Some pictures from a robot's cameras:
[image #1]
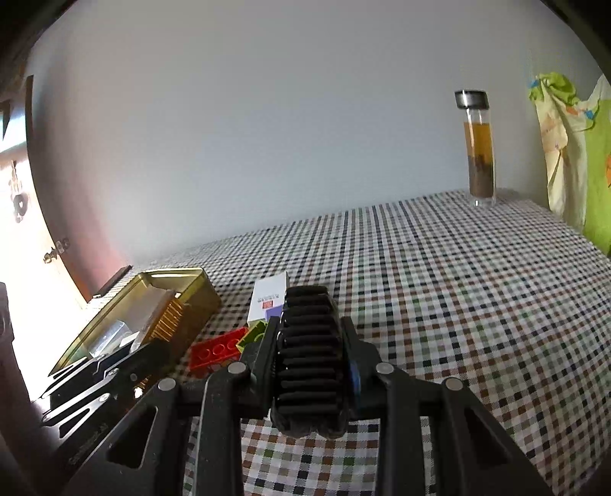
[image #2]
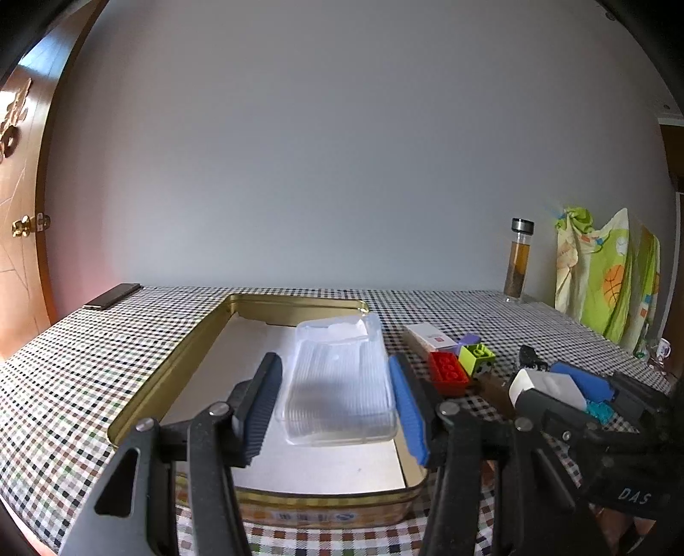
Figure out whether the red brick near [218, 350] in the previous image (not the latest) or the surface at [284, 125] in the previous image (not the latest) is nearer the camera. Looks like the red brick near [218, 350] in the previous image (not the latest).
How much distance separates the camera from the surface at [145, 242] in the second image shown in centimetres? Its depth is about 50.6cm.
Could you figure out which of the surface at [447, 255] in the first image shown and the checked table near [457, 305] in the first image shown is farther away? The surface at [447, 255] in the first image shown is deeper.
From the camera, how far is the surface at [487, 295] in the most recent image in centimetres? 59.5cm or so.
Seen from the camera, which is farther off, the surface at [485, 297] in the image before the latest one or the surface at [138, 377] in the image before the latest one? That would be the surface at [485, 297] in the image before the latest one.
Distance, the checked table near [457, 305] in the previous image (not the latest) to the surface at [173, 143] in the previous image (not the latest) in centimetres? 59.0cm or so.
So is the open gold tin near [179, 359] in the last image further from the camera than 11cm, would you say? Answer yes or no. yes
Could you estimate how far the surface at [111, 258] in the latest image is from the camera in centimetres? Somewhere near 50.3cm.
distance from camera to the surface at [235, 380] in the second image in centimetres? Around 23.4cm.
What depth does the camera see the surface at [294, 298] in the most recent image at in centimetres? The depth is 35.4cm.
